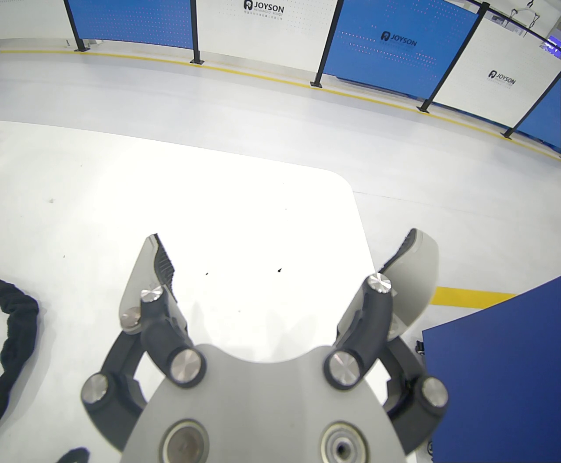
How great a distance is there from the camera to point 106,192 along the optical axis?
31.4cm

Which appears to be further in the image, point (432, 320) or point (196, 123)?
point (196, 123)

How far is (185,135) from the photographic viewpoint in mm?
1448

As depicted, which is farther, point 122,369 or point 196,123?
point 196,123

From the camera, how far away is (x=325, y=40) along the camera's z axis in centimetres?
207.1

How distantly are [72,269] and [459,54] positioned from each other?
3499 mm

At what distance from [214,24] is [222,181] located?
102.43 inches

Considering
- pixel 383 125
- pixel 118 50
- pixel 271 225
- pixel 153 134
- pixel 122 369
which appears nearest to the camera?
pixel 122 369

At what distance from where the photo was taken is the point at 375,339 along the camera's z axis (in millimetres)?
69

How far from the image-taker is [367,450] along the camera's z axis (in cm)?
4.3

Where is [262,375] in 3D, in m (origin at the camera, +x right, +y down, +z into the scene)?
(-0.002, 0.043, 0.058)

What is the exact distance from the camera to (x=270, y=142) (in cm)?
155.8

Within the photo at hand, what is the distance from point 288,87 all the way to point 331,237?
242.6 centimetres

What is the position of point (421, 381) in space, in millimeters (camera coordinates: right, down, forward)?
(52, 54, 67)

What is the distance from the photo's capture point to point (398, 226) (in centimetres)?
124.5

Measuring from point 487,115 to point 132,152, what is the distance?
3.984 metres

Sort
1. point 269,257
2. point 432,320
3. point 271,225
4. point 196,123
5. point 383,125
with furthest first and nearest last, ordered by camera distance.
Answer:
point 383,125 > point 196,123 > point 432,320 > point 271,225 > point 269,257

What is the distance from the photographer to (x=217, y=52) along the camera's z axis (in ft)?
7.218

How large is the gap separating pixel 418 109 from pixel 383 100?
0.491 m

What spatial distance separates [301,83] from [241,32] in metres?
0.807

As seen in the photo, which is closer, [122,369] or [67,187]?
[122,369]

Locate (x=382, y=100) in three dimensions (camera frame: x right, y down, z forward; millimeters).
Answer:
(1393, -1551, 2518)

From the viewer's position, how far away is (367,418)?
4.9cm
